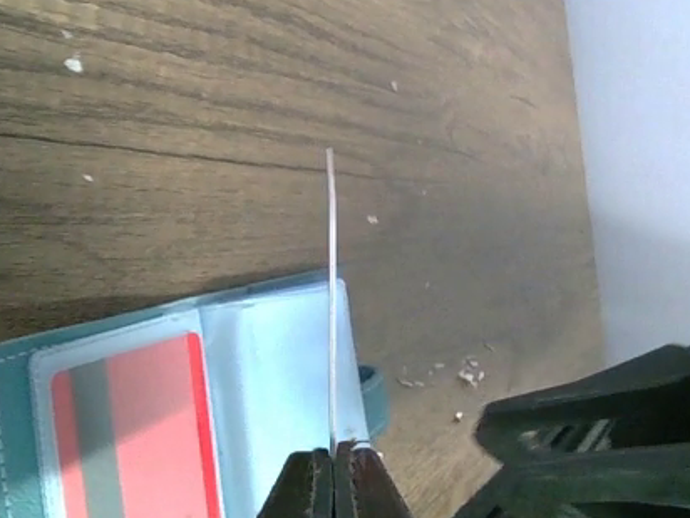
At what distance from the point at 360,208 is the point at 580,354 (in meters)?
0.40

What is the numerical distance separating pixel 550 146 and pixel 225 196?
444 millimetres

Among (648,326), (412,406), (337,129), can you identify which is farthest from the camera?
(648,326)

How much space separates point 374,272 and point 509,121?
0.823ft

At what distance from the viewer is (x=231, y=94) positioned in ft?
0.74

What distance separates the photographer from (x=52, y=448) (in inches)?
5.57

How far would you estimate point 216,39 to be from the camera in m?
0.22

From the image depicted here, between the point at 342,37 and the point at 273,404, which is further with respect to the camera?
the point at 342,37

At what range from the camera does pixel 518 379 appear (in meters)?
0.46

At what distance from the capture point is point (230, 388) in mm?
196

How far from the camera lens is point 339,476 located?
8.0 centimetres

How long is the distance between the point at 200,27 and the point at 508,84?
0.34 meters

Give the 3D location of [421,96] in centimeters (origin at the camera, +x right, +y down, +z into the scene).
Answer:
(4.2, -9.0, 36.2)

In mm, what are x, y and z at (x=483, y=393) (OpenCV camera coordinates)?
(83, 81, 399)

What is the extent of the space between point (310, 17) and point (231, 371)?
6.18 inches

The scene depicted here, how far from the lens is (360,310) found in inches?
11.21

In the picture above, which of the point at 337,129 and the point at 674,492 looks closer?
the point at 674,492

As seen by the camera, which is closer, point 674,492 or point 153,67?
point 674,492

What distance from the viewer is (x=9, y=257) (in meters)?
0.15

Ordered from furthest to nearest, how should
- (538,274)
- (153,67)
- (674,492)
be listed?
(538,274) → (153,67) → (674,492)

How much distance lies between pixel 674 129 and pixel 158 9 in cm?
64.8

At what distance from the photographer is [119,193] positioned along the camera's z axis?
0.593ft

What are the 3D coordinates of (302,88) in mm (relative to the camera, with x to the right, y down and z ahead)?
(-17, -69, 263)
